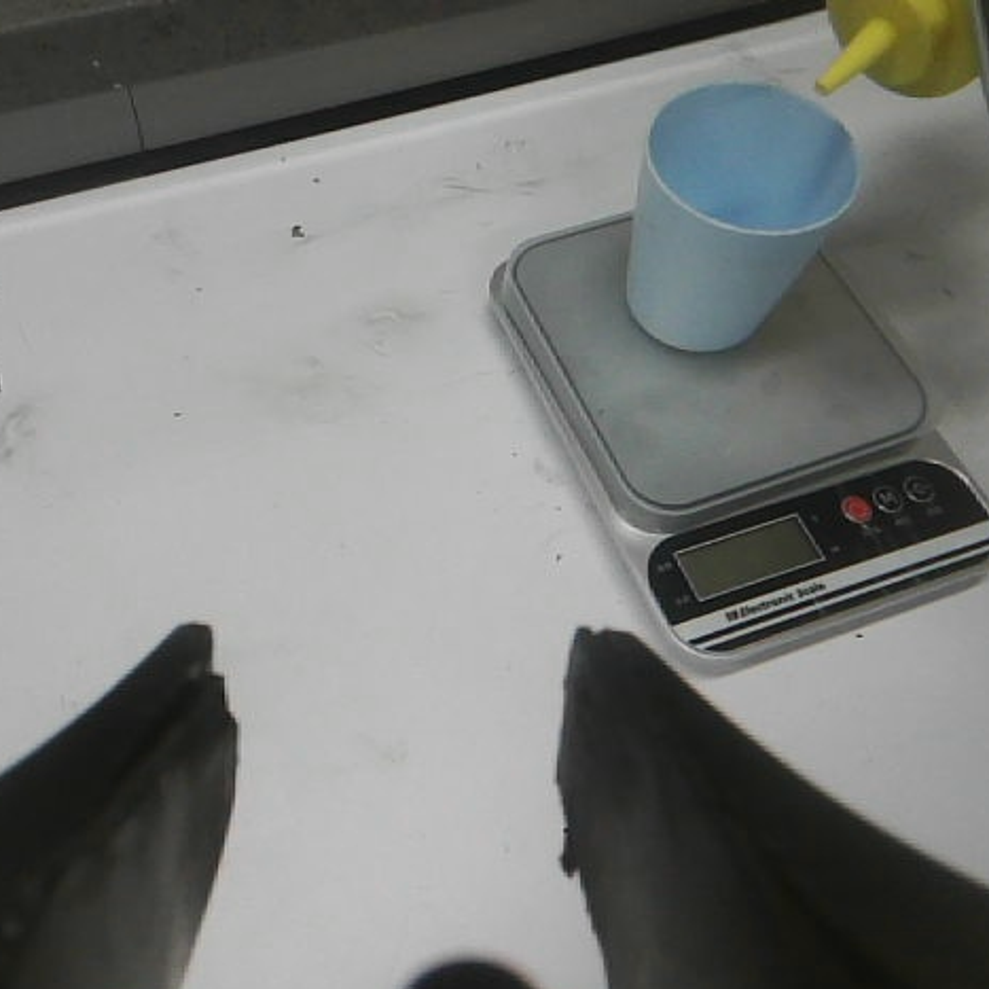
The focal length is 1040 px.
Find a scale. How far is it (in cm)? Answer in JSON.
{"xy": [782, 498], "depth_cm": 40.8}
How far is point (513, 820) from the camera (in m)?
0.364
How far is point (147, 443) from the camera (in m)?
0.440
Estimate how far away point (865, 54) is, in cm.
32.9
